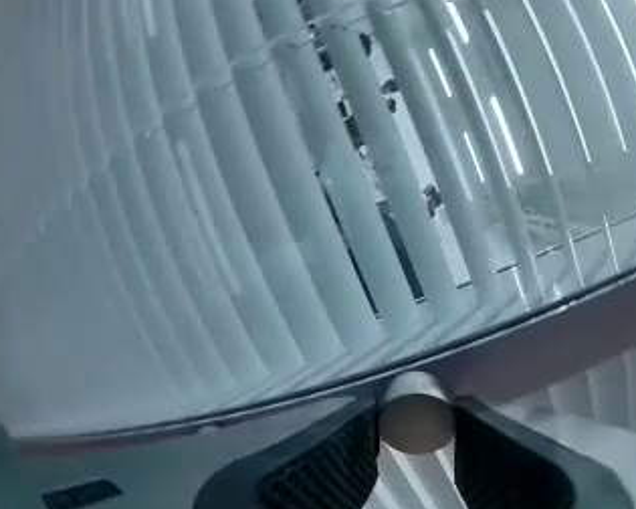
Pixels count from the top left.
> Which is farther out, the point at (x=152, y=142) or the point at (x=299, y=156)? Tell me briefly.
The point at (x=152, y=142) is more distant.
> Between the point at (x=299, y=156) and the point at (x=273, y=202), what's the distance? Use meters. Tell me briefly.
Around 0.024 meters, point to point.
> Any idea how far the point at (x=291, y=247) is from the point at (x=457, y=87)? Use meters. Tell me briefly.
That's roughly 0.103 meters.
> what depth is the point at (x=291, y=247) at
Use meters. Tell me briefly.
I'd estimate 0.144 meters.
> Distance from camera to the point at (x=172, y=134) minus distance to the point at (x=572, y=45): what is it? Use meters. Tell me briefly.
That's about 0.066 meters.
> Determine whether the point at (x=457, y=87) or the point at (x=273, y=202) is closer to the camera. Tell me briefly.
The point at (x=457, y=87) is closer to the camera.
